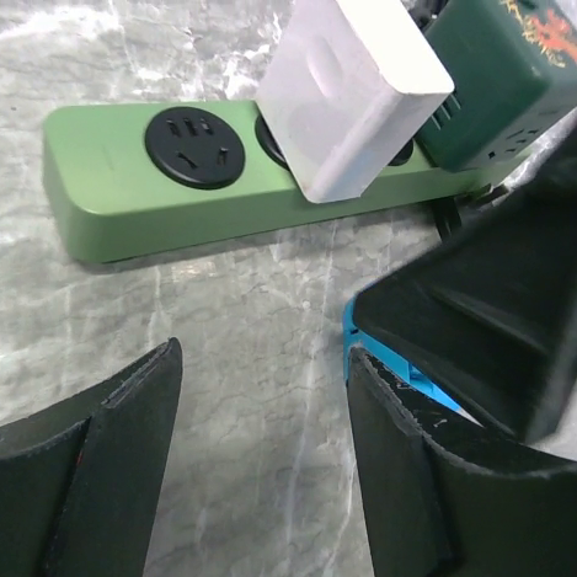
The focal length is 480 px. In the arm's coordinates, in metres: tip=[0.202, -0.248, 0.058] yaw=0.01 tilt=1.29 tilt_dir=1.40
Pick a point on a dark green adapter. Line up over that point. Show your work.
Dark green adapter: pixel (507, 73)
Where the gripper would land: (204, 379)
Gap right in the image ≈ 0.073 m
Gap up in the image ≈ 0.107 m
Image right, in the arm's axes = (cos(yaw), sin(yaw)) = (cos(0.01), sin(0.01)) = (1.000, 0.010)
Image up, in the arm's axes = (-sin(yaw), cos(yaw)) = (-0.010, 1.000)
Move = gap right × image right + gap up × image up = 0.073 × (1.000, 0.010) + 0.107 × (-0.010, 1.000) = (0.072, 0.108) m
Goal = tip + move = (0.202, -0.248) + (0.072, 0.108) = (0.274, -0.140) m
Distance to move = √(0.072² + 0.108²) = 0.130 m
Lined up to begin with (within 0.02 m)? 0.130 ≥ 0.02, so no
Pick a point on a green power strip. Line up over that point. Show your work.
Green power strip: pixel (126, 185)
Where the gripper would land: (204, 379)
Gap right in the image ≈ -0.045 m
Gap up in the image ≈ 0.051 m
Image right, in the arm's axes = (cos(yaw), sin(yaw)) = (cos(0.01), sin(0.01)) = (1.000, 0.010)
Image up, in the arm's axes = (-sin(yaw), cos(yaw)) = (-0.010, 1.000)
Move = gap right × image right + gap up × image up = -0.045 × (1.000, 0.010) + 0.051 × (-0.010, 1.000) = (-0.046, 0.051) m
Goal = tip + move = (0.202, -0.248) + (-0.046, 0.051) = (0.156, -0.197) m
Distance to move = √((-0.046)² + 0.051²) = 0.069 m
Lined up to begin with (within 0.02 m)? 0.069 ≥ 0.02, so no
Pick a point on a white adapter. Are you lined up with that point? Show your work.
White adapter: pixel (352, 92)
Where the gripper would land: (204, 379)
Gap right in the image ≈ 0.006 m
Gap up in the image ≈ 0.074 m
Image right, in the arm's axes = (cos(yaw), sin(yaw)) = (cos(0.01), sin(0.01)) = (1.000, 0.010)
Image up, in the arm's axes = (-sin(yaw), cos(yaw)) = (-0.010, 1.000)
Move = gap right × image right + gap up × image up = 0.006 × (1.000, 0.010) + 0.074 × (-0.010, 1.000) = (0.005, 0.074) m
Goal = tip + move = (0.202, -0.248) + (0.005, 0.074) = (0.207, -0.174) m
Distance to move = √(0.005² + 0.074²) = 0.074 m
Lined up (within 0.02 m)? 0.074 ≥ 0.02, so no
